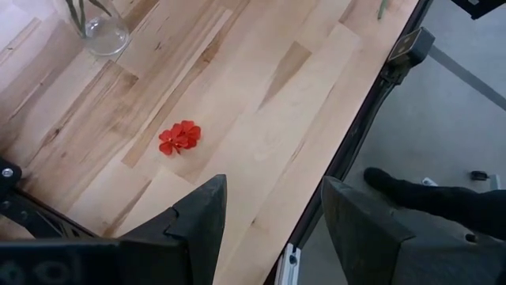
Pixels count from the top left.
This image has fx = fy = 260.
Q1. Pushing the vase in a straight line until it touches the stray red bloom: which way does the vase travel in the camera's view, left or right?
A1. right

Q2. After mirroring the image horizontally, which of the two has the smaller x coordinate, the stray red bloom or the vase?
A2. the stray red bloom

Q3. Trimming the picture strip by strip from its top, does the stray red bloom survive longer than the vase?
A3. yes

